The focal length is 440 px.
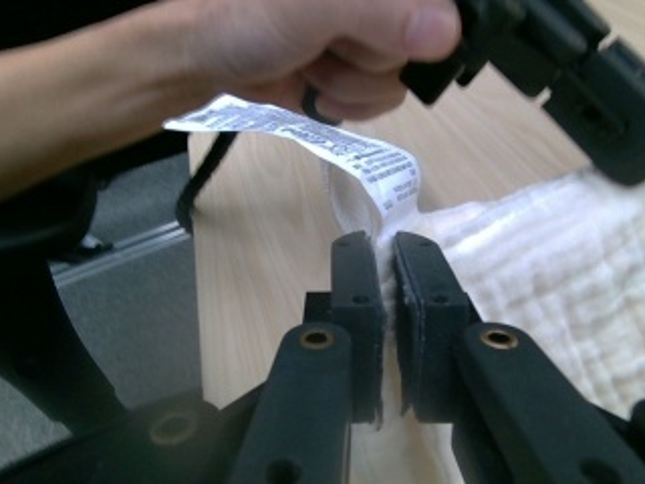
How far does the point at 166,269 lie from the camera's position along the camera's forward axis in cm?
123.8

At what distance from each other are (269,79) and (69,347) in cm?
30.9

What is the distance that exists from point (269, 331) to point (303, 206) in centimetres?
9.6

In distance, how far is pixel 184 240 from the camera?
4.262ft

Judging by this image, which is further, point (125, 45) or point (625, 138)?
point (125, 45)

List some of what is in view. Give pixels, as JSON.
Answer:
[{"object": "label", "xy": [319, 142]}]

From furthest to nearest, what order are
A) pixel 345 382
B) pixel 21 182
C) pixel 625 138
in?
pixel 21 182 > pixel 625 138 > pixel 345 382

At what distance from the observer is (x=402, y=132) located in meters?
0.330

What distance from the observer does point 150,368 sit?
3.414 ft

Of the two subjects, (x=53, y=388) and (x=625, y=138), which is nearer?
(x=625, y=138)

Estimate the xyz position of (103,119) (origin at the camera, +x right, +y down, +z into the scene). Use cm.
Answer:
(-9.9, -5.6, 20.3)

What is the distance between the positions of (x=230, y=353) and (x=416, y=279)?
17.2 centimetres

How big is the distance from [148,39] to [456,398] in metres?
0.179

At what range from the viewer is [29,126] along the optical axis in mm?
207

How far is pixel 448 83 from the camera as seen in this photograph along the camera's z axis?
153 mm

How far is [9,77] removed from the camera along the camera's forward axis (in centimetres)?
20.0

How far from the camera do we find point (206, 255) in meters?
0.289

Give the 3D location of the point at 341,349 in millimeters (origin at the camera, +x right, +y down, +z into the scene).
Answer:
(3, 16, 67)
